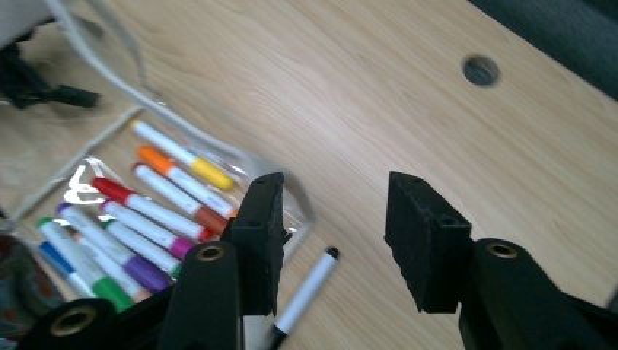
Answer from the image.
The z-distance from the camera to pixel (614, 110) is 0.388m.
The z-distance from the camera to pixel (303, 238) is 0.321m.
The z-distance from the camera to pixel (35, 187) is 0.331m.
The z-distance from the camera to pixel (282, 129) is 0.365m.
